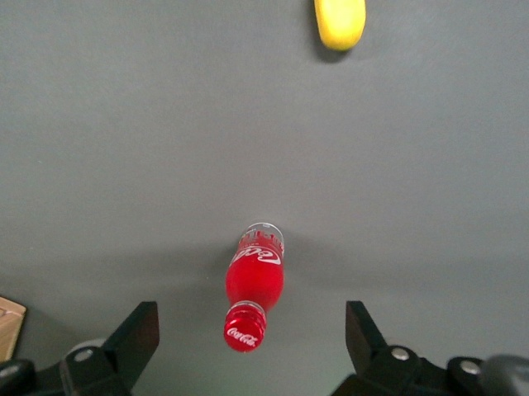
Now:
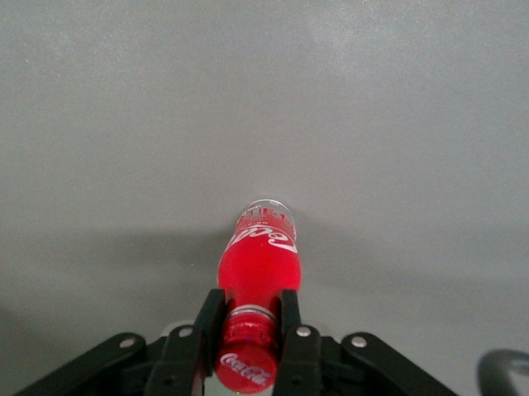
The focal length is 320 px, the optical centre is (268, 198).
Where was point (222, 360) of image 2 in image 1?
[228, 332]
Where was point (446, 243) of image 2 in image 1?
[406, 245]
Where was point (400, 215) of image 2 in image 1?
[366, 226]
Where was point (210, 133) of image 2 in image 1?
[212, 175]
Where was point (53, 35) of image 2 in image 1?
[90, 115]
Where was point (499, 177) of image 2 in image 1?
[441, 190]
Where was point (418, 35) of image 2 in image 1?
[363, 89]
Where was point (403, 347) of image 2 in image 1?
[383, 331]
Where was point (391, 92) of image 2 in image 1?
[347, 133]
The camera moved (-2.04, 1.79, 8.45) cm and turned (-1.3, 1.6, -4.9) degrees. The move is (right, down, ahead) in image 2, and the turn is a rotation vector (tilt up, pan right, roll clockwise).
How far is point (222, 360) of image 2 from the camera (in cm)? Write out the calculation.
Same point in image 1: (228, 332)
Lens distortion: small
Without the rotation = (228, 332) rotated by (1.3, -1.6, 4.9) degrees = (208, 320)
Disparity in y = 320 − 360 = -40 px
Pixels from centre = 320 − 198 = 122 px
Depth = (focal length × move down − pixels from centre × move ahead) / disparity = (320 × 1.79 − 122 × 8.45) / (-40) = (572.8 − 1030.9) / (-40) = -458.1 / (-40) = 11.5 cm
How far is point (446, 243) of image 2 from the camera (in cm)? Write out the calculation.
Same point in image 1: (406, 245)
Lens distortion: small
Without the rotation = (406, 245) rotated by (1.3, -1.6, 4.9) degrees = (391, 248)
Disparity in x = 391 − 446 = -55 px
Pixels from centre = 391 − 268 = 123 px
Depth = (focal length × move right − pixels from centre × move ahead) / disparity = (320 × (-2.04) − 123 × 8.45) / (-55) = (-652.8 − 1039.35) / (-55) = -1692.15 / (-55) = 30.8 cm
